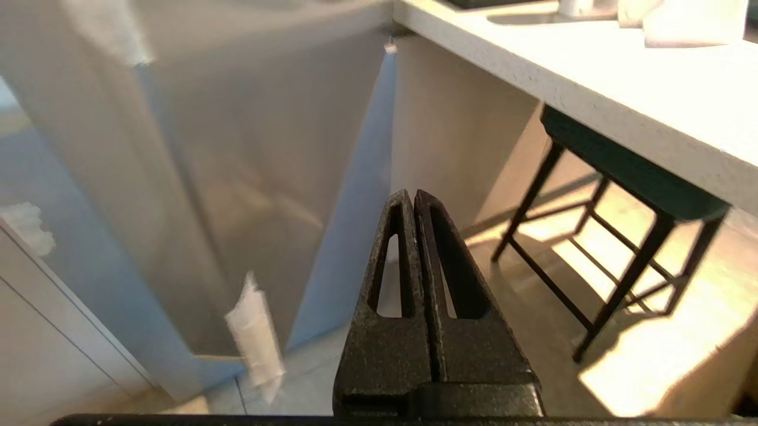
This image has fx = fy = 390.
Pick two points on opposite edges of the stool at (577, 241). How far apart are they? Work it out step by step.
Actual span: about 55.0 cm
Opposite edges: (517, 209), (680, 298)
Span in pixels = sqrt((680 - 517)^2 + (298 - 209)^2) = 186 px
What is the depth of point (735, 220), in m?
1.537
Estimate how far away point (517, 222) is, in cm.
120.9
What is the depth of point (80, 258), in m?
0.601
